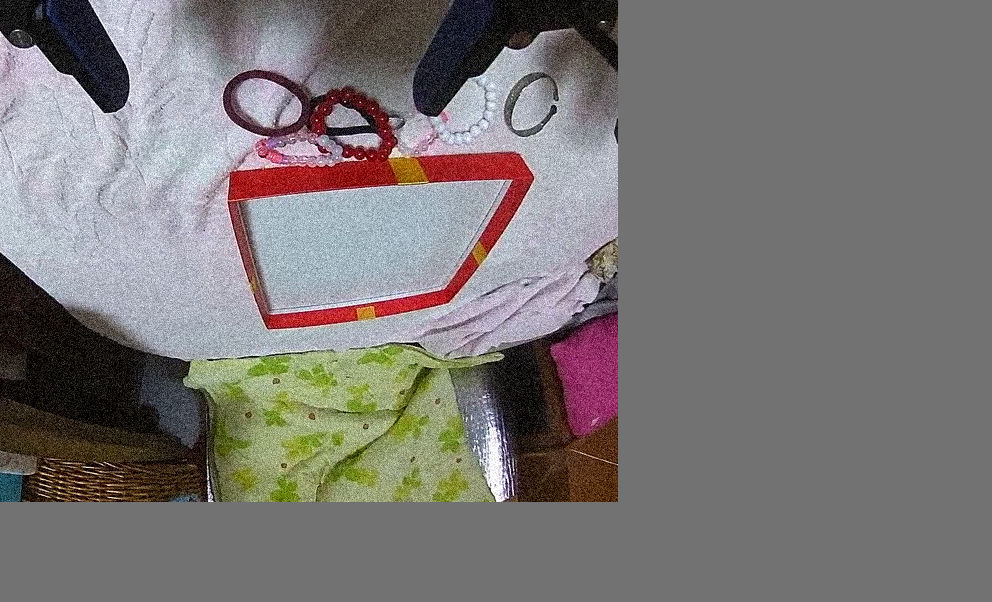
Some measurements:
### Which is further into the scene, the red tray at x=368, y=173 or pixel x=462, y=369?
pixel x=462, y=369

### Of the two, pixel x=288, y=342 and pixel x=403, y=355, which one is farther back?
pixel x=403, y=355

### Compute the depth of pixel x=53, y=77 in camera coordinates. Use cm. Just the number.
16

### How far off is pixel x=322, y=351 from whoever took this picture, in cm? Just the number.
72

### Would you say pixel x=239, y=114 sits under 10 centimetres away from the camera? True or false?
false

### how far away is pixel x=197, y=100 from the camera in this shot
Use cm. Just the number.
20

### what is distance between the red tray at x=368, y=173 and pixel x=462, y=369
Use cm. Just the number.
104

